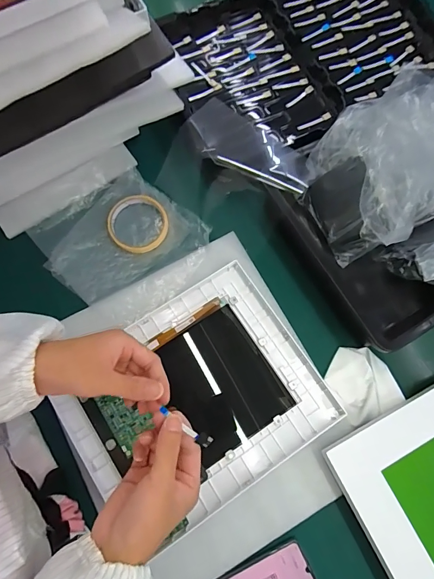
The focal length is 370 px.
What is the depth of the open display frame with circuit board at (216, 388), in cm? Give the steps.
Edge pixels: (119, 292), (269, 542)
Physical span ≈ 38.0 cm
Span in the image = sqrt((269 - 119)^2 + (542 - 292)^2) = 292 px
Distance from the camera = focal length * physical span / span in the image = 370 * 38.0 / 292 = 48.2 cm
